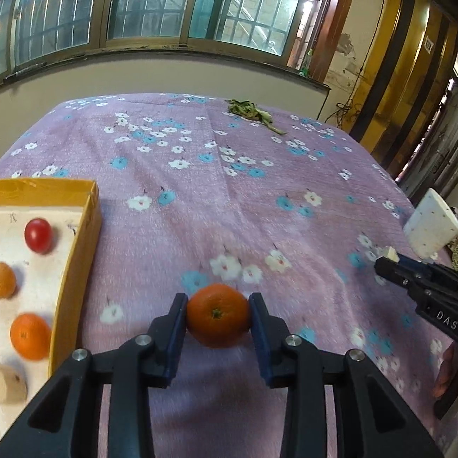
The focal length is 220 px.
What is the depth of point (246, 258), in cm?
19.1
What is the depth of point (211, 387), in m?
0.124
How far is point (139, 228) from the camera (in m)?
0.194
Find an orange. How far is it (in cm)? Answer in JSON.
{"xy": [217, 310], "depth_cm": 10.4}
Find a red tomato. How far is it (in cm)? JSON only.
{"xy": [37, 229], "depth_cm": 13.9}
